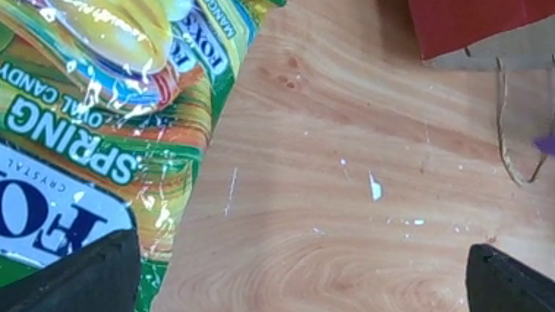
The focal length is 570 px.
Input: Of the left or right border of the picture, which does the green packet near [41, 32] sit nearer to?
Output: left
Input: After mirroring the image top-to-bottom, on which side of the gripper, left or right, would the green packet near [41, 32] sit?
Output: left
